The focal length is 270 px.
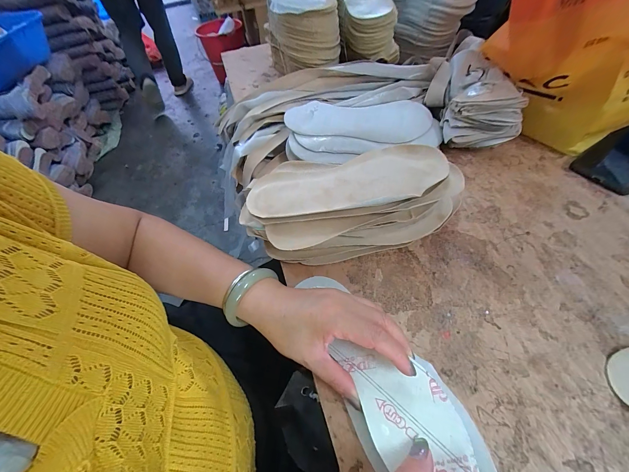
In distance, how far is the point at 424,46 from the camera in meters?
0.580

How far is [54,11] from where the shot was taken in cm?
164.4

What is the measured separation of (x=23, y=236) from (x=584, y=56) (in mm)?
588

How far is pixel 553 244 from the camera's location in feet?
1.095

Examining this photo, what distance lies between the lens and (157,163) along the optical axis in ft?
5.452

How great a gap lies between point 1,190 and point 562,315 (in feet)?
1.673

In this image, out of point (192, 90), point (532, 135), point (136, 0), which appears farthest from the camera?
point (192, 90)

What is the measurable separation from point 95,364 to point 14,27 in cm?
198.2

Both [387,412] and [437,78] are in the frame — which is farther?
[437,78]

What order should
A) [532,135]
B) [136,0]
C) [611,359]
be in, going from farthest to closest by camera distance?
[136,0] > [532,135] > [611,359]

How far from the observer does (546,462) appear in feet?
0.721

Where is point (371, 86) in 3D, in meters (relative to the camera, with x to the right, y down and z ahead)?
(0.102, -0.268, 0.476)

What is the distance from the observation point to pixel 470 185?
396 mm

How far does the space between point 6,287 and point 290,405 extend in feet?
2.838

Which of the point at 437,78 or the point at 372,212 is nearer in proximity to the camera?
the point at 372,212

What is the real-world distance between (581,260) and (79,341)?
0.492 m

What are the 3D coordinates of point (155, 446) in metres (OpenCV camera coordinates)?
(-0.110, 0.146, 0.184)

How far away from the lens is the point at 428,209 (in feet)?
1.054

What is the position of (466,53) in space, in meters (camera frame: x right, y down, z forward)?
(0.235, -0.283, 0.412)

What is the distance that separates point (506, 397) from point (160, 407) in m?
0.298

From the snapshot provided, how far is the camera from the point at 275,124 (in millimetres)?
447

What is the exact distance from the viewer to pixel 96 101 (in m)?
1.839

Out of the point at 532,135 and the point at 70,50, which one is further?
the point at 70,50
